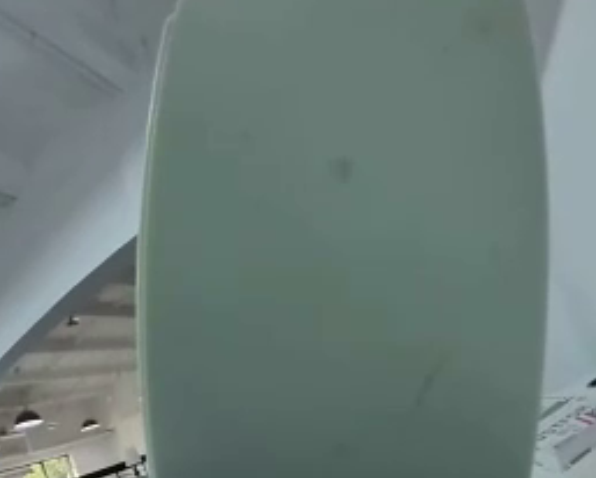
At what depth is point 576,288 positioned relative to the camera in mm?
763

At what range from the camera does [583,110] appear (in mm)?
458

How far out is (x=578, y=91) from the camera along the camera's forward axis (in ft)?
1.474

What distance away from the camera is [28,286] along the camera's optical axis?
2.470m

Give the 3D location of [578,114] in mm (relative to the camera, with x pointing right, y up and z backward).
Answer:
(458, 229, -478)

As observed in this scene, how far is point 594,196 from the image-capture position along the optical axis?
52.7 cm

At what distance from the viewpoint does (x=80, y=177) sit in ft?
7.798

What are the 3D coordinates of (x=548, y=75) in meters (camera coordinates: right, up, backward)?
(0.422, 0.305, -0.510)

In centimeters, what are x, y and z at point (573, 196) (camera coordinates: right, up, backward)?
(56.6, 11.1, -60.6)

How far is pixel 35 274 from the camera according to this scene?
8.004 feet

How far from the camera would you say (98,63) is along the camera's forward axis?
6.825 feet

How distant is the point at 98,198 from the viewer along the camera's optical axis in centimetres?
223.0

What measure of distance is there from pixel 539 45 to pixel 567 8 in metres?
0.119

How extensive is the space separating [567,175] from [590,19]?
350 millimetres
